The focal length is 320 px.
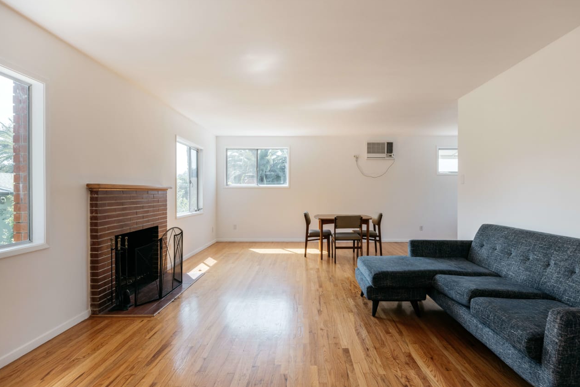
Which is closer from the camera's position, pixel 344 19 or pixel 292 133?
pixel 344 19

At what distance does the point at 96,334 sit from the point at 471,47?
399cm

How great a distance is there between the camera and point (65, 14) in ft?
7.29

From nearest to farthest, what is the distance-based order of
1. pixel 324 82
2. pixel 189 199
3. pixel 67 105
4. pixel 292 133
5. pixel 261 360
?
1. pixel 261 360
2. pixel 67 105
3. pixel 324 82
4. pixel 189 199
5. pixel 292 133

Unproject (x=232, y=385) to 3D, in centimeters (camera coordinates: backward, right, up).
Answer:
(-190, -35, -116)

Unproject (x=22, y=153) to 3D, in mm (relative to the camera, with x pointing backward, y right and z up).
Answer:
(-2364, -2004, 304)

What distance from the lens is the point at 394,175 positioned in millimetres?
7242

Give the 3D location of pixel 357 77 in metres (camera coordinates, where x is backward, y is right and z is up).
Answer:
(-3.47, 0.74, 1.28)

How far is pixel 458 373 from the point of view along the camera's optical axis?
2032 millimetres

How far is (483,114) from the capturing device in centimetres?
368

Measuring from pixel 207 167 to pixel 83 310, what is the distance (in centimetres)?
410

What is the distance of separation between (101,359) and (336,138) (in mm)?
6120

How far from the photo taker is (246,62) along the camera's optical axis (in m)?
3.08

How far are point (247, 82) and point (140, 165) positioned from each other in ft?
5.57

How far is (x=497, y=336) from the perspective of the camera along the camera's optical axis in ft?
6.38

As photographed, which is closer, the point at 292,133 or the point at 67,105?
the point at 67,105

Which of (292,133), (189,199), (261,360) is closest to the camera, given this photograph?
(261,360)

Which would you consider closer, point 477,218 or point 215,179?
point 477,218

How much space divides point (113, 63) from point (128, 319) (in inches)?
97.0

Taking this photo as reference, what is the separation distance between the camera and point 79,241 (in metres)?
2.85

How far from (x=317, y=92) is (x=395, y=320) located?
9.03ft

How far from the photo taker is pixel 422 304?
337 centimetres

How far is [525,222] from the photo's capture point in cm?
299
